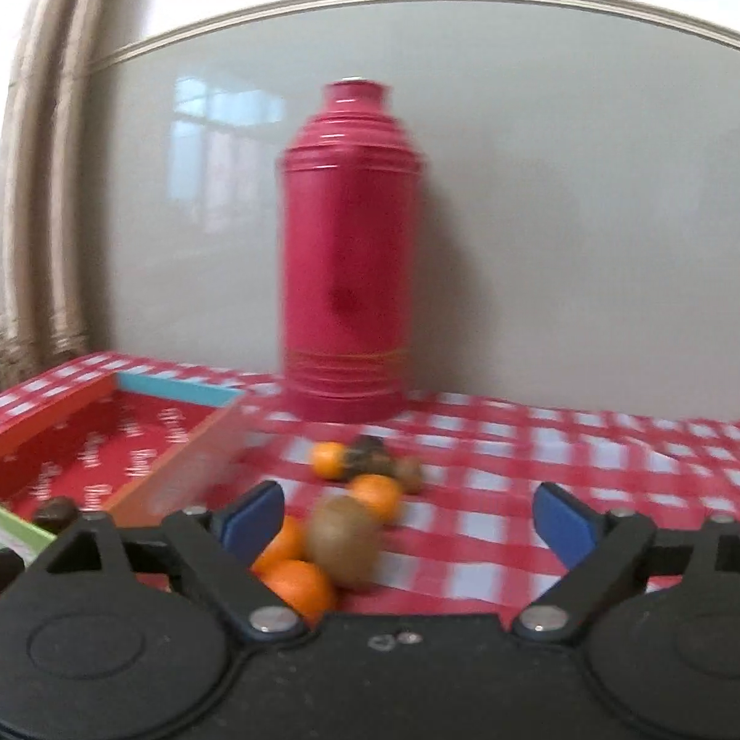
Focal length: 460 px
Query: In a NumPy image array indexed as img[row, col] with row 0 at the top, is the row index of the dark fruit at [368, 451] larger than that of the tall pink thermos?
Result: Yes.
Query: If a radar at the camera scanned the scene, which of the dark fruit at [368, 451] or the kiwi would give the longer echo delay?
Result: The dark fruit.
